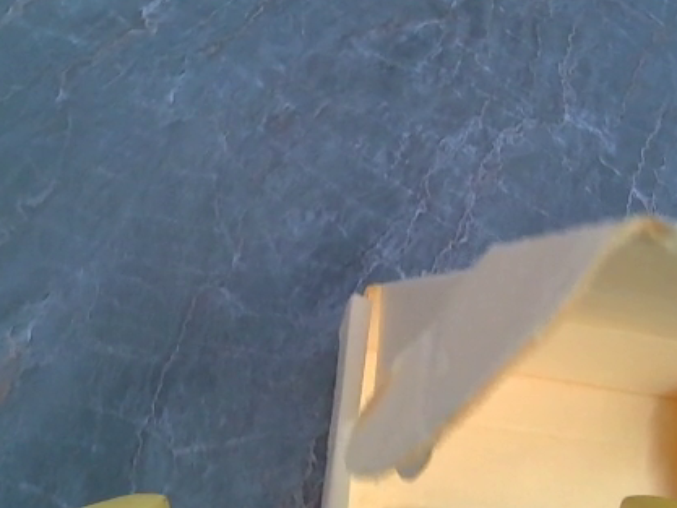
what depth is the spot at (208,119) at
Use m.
0.250 meters

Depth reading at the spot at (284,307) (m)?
0.221 meters

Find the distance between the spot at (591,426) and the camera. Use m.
0.216 meters

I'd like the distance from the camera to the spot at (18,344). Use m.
0.202 meters

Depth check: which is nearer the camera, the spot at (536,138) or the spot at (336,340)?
the spot at (336,340)

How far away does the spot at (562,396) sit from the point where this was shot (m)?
0.219 meters

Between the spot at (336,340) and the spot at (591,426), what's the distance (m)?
0.095 meters

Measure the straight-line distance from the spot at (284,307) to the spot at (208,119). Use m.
0.081 meters

